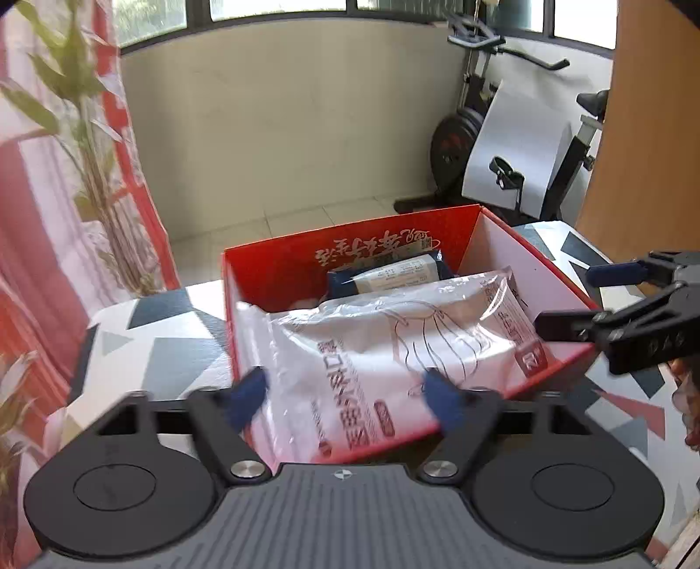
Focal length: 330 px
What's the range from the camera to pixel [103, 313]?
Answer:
42.9 cm.
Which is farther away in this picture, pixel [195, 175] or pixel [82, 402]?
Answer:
Pixel [195, 175].
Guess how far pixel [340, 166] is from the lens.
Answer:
161.7 cm.
